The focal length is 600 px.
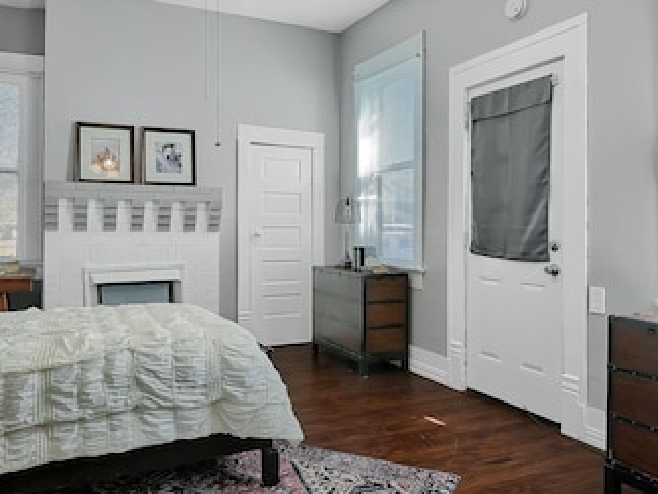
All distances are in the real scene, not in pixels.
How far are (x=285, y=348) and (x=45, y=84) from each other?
9.46 feet

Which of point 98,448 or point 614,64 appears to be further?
point 614,64

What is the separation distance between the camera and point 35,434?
218cm

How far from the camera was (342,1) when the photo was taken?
189 inches

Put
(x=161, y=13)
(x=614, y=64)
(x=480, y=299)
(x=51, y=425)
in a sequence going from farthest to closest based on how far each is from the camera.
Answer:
(x=161, y=13), (x=480, y=299), (x=614, y=64), (x=51, y=425)

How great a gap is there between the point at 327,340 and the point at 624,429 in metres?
2.82

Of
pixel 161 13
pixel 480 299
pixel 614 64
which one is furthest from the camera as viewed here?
pixel 161 13

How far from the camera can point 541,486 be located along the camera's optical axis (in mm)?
2645

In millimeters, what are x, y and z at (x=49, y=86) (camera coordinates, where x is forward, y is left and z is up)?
(4497, 2124, 1221)

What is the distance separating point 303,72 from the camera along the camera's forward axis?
5.47 meters

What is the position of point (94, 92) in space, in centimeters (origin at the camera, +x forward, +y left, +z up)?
(465, 184, 121)

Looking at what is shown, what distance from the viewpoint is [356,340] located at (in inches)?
180

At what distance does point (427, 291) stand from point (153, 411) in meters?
2.56

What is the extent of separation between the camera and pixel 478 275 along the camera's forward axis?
4023 mm

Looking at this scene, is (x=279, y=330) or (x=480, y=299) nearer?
(x=480, y=299)

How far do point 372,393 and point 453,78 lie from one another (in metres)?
2.18

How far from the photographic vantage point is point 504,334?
3789mm

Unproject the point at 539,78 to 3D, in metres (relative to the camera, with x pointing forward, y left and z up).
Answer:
(3.46, -1.19, 0.96)

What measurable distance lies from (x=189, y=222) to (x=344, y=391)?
195cm

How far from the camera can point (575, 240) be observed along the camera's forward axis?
3.22 m

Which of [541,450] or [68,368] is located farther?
[541,450]

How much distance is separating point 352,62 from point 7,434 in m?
4.25

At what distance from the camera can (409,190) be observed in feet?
15.3
